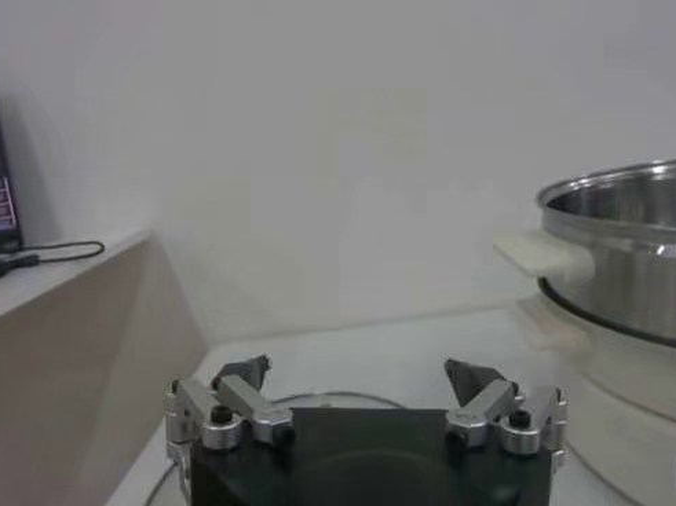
Q1. what is distance of the point at (130, 61) to the camera
[A] 3011 mm
[B] 1387 mm
[C] 639 mm
A1. [C]

Q2. Looking at this photo, would you say the point at (75, 380) is nearer to the camera than the point at (8, 147)?
[A] No
[B] Yes
A2. [A]

Q3. Is the point at (145, 370) in front of the point at (292, 380), as seen from the camera?
[A] Yes
[B] No
A3. [B]

Q4. Is the separation between the point at (123, 323) and the camera under 2000 mm?
[A] Yes
[B] No
A4. [A]

Q5. Is the point at (216, 105) at less than 500 mm from the camera?
[A] No
[B] Yes
A5. [A]

